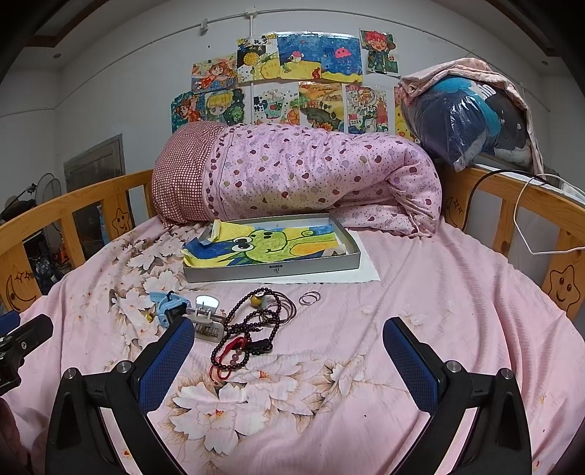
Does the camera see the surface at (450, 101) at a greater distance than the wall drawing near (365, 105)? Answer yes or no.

No.

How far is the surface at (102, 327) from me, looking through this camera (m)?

0.27 m.

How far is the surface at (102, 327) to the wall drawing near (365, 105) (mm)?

1505 mm.

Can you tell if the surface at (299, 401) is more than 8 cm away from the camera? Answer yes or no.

Yes.

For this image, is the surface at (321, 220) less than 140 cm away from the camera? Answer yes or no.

Yes.

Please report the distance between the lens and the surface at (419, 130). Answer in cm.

56 cm.

